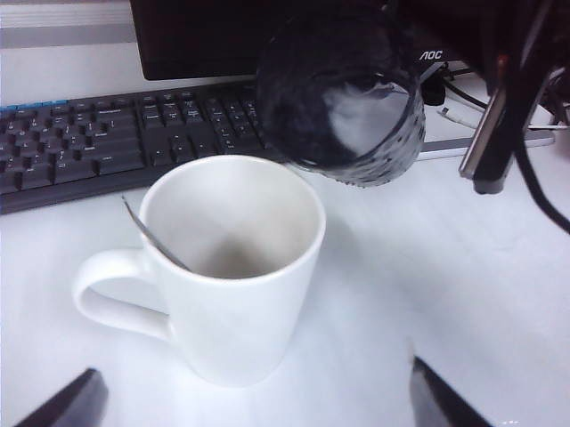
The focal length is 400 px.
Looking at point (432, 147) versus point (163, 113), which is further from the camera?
point (432, 147)

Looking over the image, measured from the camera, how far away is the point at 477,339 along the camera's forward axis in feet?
0.96

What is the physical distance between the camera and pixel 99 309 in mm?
211

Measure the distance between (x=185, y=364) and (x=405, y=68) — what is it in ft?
0.70

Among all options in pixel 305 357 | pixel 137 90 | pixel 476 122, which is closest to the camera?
pixel 305 357

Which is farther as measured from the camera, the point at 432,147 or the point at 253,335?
the point at 432,147

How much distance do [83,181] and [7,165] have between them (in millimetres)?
64

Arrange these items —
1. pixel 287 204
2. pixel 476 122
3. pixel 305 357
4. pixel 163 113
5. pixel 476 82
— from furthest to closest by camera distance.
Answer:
pixel 476 82 → pixel 476 122 → pixel 163 113 → pixel 305 357 → pixel 287 204

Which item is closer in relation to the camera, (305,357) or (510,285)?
(305,357)

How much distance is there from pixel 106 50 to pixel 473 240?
397 mm

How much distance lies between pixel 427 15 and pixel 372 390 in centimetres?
21.6

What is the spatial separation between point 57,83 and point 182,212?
0.29 metres

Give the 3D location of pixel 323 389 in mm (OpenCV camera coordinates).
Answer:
(20, 111, 256)

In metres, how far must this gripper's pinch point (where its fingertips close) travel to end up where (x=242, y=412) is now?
0.17

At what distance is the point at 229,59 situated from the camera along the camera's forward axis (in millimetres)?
347

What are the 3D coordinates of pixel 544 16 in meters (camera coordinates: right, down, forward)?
(0.090, -0.071, 0.144)

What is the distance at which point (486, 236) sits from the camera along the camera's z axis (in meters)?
0.36

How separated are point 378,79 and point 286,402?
0.19 meters

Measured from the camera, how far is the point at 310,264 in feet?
0.60

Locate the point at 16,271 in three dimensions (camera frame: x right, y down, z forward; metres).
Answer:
(-0.200, 0.041, 0.294)

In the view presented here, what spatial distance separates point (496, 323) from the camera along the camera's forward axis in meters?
0.30

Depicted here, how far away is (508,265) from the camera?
0.34 m

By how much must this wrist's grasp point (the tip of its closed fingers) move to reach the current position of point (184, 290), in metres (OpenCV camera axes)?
(-0.036, -0.006, 0.074)

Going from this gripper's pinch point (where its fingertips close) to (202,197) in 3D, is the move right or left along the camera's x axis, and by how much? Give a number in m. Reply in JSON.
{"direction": "left", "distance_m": 0.040}

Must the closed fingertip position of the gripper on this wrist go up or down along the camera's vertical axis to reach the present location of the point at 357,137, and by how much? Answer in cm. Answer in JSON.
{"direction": "up", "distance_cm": 7.2}

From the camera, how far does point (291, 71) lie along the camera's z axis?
0.18 metres

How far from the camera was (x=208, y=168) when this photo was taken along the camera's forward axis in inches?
8.34
